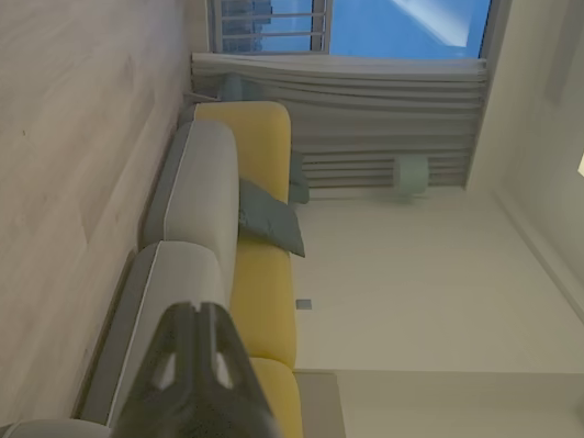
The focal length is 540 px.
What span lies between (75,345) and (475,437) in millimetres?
2365

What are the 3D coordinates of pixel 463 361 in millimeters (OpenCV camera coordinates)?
(901, 768, 2973)

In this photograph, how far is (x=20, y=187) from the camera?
1.071 metres

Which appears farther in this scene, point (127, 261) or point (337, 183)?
point (337, 183)

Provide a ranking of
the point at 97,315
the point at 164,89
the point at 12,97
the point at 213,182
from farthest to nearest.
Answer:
1. the point at 164,89
2. the point at 213,182
3. the point at 97,315
4. the point at 12,97

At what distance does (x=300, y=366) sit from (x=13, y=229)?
6.759 ft

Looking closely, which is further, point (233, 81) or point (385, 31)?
point (385, 31)

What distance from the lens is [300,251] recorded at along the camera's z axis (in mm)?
3148

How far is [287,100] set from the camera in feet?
13.593

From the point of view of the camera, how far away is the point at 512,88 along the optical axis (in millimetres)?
4140

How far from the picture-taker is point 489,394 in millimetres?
3024

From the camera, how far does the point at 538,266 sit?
377.1 centimetres

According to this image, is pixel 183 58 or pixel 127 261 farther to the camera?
pixel 183 58

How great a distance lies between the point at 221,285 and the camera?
1971mm

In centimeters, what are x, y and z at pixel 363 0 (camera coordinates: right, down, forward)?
(51.9, -165.6, 429.2)

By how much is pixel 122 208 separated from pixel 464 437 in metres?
2.206

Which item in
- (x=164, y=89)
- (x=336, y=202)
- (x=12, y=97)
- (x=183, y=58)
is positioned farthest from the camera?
(x=336, y=202)

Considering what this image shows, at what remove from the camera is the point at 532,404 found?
3078mm

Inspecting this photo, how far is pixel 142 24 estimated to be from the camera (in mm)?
2311

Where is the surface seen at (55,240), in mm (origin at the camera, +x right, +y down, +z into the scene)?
(-586, 53, 1252)

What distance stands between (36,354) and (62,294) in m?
0.201

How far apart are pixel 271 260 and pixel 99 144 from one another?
4.908ft

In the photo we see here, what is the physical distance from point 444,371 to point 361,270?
0.918 m
